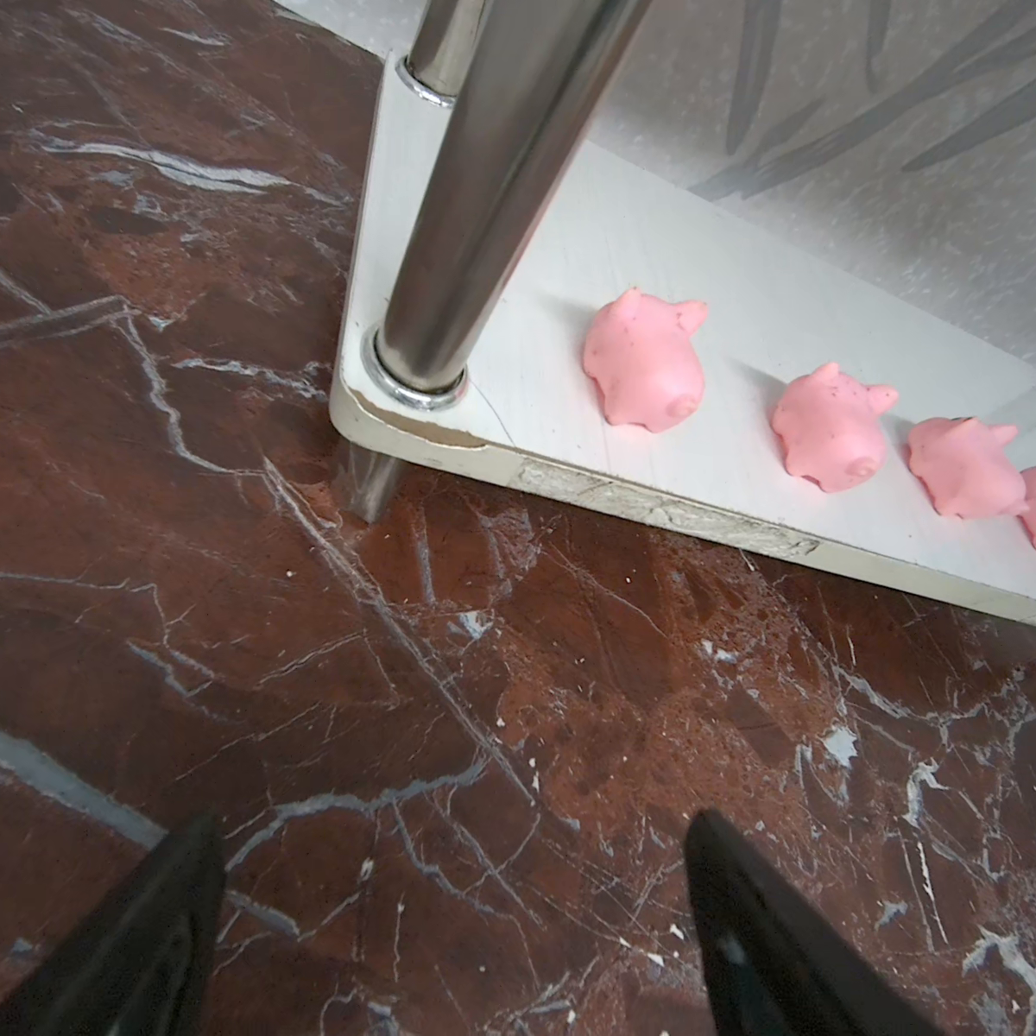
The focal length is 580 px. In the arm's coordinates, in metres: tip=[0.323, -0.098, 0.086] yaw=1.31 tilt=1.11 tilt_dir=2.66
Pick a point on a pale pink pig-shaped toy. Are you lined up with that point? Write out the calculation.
Pale pink pig-shaped toy: pixel (823, 419)
Spot straight below the gripper: (336, 889)
Error right in the image ≈ 0.136 m
Error up in the image ≈ 0.130 m
Image right, in the arm's axes = (cos(yaw), sin(yaw)) = (cos(1.31), sin(1.31)) = (0.258, 0.966)
Image up, in the arm's axes = (-sin(yaw), cos(yaw)) = (-0.966, 0.258)
Move = error right · image right + error up · image up = 0.136 · (0.258, 0.966) + 0.130 · (-0.966, 0.258) = (-0.090, 0.165) m
Target = tip + move = (0.323, -0.098) + (-0.090, 0.165) = (0.233, 0.067) m
Length of the move = √((-0.090)² + 0.165²) = 0.188 m
Lined up (within 0.02 m)? 0.188 ≥ 0.02, so no
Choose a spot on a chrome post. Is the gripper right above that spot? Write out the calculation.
Chrome post: pixel (552, 45)
Spot straight below the gripper: (336, 889)
Error right in the image ≈ -0.012 m, after correcting for the viewing angle (in raw pixels, the point is right of the landing spot)
Error up in the image ≈ 0.102 m
Image right, in the arm's axes = (cos(yaw), sin(yaw)) = (cos(1.31), sin(1.31)) = (0.258, 0.966)
Image up, in the arm's axes = (-sin(yaw), cos(yaw)) = (-0.966, 0.258)
Move = error right · image right + error up · image up = -0.012 · (0.258, 0.966) + 0.102 · (-0.966, 0.258) = (-0.102, 0.015) m
Target = tip + move = (0.323, -0.098) + (-0.102, 0.015) = (0.221, -0.083) m
Length of the move = √((-0.102)² + 0.015²) = 0.103 m
Lined up (within 0.02 m)? 0.103 ≥ 0.02, so no
